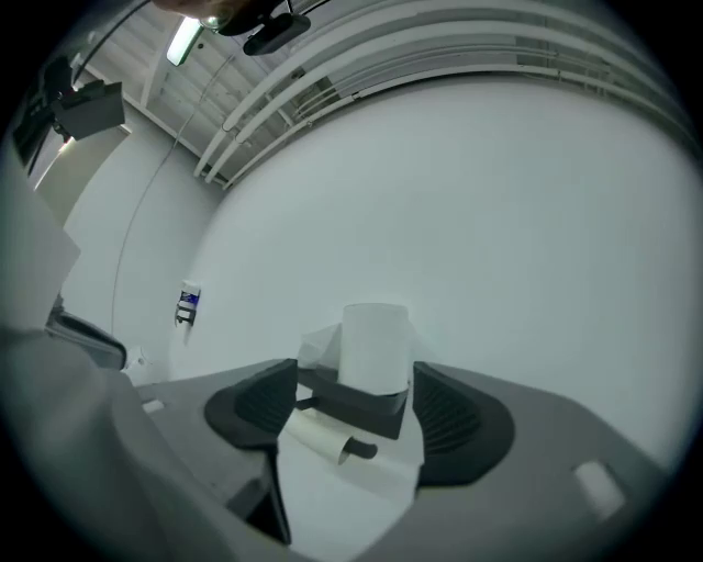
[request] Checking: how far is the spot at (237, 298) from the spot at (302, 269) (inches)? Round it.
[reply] About 13 in, straight-line.
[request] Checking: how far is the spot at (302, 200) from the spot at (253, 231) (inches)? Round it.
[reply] About 13 in, straight-line.
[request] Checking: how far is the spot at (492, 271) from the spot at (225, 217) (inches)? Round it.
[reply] About 70 in, straight-line.
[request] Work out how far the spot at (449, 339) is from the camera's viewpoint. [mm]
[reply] Roughly 225 mm from the viewpoint.
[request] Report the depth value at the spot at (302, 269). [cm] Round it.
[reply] It's 43 cm away.
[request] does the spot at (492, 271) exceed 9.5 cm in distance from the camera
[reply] yes
